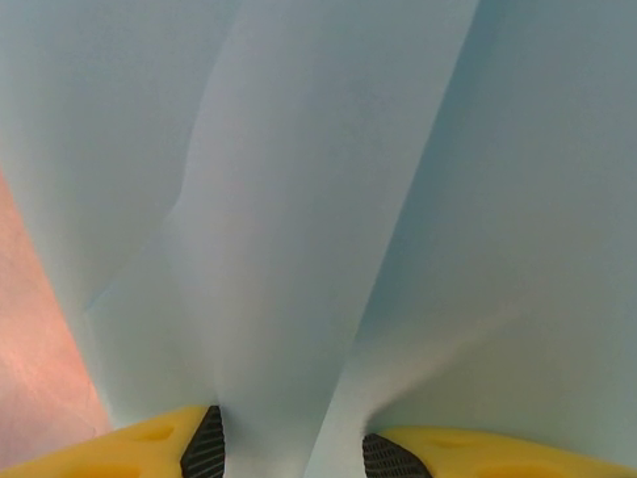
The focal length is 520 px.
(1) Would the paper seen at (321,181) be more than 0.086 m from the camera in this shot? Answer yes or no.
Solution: No.
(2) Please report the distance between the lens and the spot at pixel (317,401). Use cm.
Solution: Approximately 8.4 cm.
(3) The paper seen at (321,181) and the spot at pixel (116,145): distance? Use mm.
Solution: My estimate is 30 mm.
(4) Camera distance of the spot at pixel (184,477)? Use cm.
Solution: The depth is 6.8 cm.
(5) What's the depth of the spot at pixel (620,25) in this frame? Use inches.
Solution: Approximately 2.0 in.
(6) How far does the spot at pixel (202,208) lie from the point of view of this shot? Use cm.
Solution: Somewhere near 7.1 cm.
